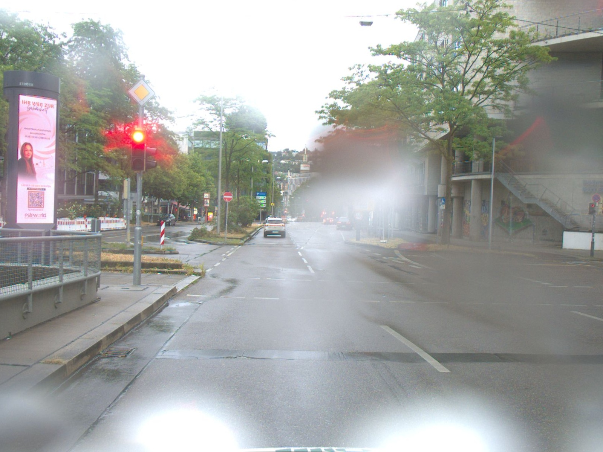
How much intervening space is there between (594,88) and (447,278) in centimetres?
3053

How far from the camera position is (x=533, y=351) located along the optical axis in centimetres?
759

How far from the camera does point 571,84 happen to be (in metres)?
42.2

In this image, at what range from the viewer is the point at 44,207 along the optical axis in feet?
54.5

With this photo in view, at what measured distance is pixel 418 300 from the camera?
12.6 meters

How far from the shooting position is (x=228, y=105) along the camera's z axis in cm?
4758

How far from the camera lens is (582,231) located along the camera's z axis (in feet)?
124

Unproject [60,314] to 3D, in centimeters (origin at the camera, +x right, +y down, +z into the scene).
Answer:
(-338, 118, 849)

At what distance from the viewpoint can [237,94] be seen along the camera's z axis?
46.8m

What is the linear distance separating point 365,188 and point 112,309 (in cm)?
3356

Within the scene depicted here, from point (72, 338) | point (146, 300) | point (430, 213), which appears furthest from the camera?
point (430, 213)

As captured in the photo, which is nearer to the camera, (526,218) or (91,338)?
(91,338)

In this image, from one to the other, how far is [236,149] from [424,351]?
52.0 metres

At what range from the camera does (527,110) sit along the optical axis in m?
41.7

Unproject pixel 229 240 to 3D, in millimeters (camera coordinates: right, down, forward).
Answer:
(-4703, 894, 39819)

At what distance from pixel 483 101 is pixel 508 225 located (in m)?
12.7

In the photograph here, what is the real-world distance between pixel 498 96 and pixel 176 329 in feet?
111

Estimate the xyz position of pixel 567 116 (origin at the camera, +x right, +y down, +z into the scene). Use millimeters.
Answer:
(18316, -7189, 42222)

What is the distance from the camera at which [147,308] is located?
970 cm

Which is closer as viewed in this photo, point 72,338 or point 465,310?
point 72,338

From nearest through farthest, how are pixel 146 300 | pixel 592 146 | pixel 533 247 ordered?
pixel 146 300 < pixel 533 247 < pixel 592 146

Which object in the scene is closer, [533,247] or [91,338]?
[91,338]

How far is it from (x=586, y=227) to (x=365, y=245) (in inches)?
565
